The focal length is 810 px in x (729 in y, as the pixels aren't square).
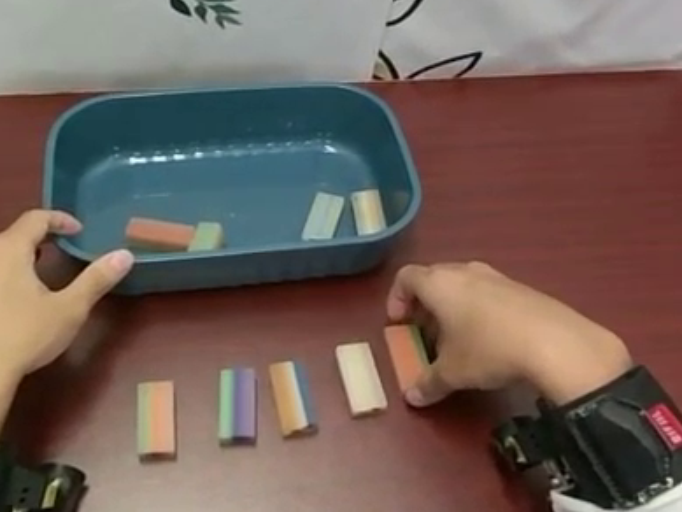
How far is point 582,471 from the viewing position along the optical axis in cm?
39.6

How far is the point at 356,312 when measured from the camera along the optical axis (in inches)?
21.96

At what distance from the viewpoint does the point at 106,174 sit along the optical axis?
57.5 centimetres

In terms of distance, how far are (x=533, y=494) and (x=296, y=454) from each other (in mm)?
136

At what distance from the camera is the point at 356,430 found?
502mm

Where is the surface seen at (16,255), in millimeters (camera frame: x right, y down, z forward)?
(-175, 0, 435)

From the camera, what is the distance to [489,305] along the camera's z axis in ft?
1.443

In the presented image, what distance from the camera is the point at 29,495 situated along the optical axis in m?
0.400

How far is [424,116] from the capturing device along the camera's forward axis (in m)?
0.712

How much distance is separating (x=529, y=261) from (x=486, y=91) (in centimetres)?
22.1

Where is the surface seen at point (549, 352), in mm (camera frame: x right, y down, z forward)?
(101, 52, 414)

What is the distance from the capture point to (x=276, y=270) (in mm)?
529

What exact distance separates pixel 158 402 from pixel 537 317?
0.223m

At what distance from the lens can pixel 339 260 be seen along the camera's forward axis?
21.01 inches

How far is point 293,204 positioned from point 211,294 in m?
0.092

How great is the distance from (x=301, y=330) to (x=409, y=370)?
3.03 inches

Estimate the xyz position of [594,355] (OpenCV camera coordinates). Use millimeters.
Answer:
(124, 53, 416)
